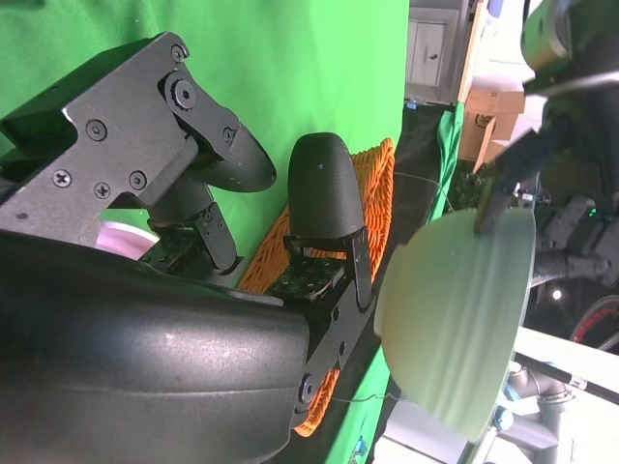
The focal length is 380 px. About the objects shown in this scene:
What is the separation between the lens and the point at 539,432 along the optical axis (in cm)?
141.1

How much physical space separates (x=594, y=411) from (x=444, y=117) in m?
1.465

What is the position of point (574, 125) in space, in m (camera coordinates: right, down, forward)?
(0.192, -0.078, 0.274)

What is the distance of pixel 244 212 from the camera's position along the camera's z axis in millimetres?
314

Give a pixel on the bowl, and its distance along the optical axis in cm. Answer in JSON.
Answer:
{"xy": [458, 323], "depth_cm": 27.8}

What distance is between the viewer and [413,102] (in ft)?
4.432

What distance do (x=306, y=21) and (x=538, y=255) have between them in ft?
0.898

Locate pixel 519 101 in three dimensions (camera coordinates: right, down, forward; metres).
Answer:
(1.260, -0.796, 2.279)

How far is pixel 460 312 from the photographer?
0.909 feet

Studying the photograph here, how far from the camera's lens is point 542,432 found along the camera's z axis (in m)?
1.408

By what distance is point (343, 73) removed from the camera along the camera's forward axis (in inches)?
17.64

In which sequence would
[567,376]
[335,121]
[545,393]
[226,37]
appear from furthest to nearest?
[545,393] → [567,376] → [335,121] → [226,37]

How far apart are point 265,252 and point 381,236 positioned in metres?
0.220

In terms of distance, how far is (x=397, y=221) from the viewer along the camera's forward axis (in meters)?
1.096

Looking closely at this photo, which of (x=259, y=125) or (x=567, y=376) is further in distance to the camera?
(x=567, y=376)

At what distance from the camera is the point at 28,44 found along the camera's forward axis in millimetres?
140

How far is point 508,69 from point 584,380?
81.64 inches
